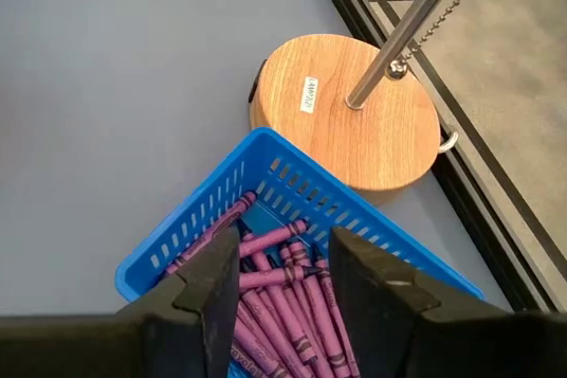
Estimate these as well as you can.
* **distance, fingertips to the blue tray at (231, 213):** 0.102 metres
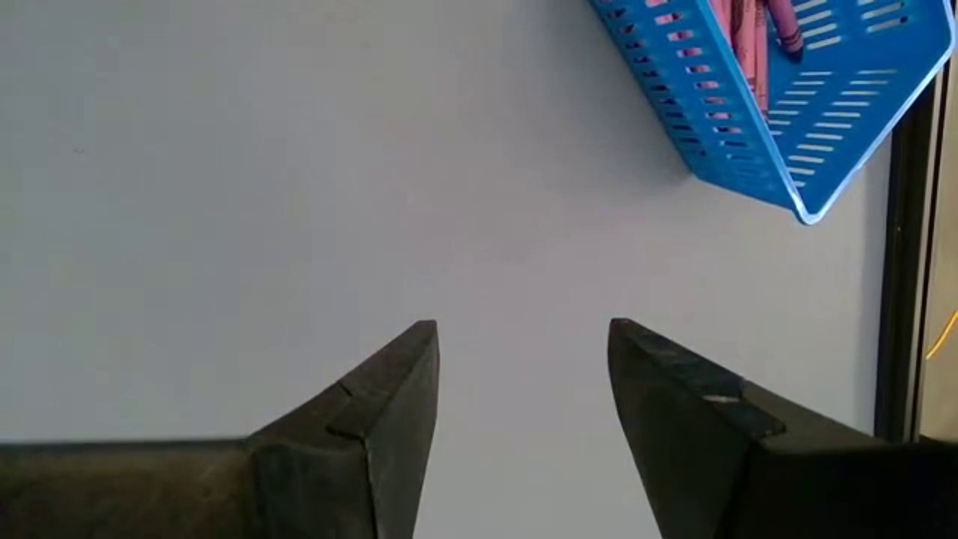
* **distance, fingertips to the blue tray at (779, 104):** 0.212 metres
